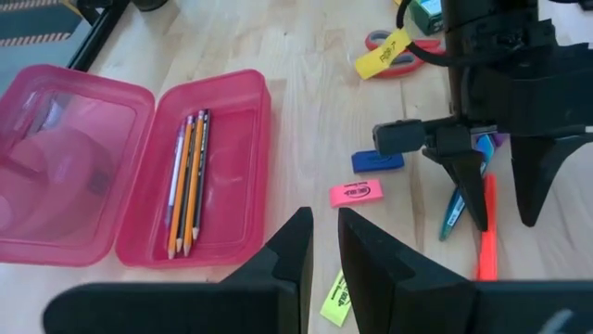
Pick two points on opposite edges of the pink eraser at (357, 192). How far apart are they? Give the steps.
Real size ≈ 4.8 cm
Opposite edges: (330, 197), (380, 188)
Apparent size = √((380 - 330)² + (197 - 188)²) = 51 px
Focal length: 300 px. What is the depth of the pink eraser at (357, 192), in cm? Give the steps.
Distance = focal length · real size / apparent size = 300 · 4.8 / 51 = 28.2 cm
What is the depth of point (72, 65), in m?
0.48
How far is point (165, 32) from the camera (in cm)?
50.3
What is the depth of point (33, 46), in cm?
226.4
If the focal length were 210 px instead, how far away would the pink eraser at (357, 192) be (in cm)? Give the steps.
Distance = focal length · real size / apparent size = 210 · 4.8 / 51 = 19.8 cm
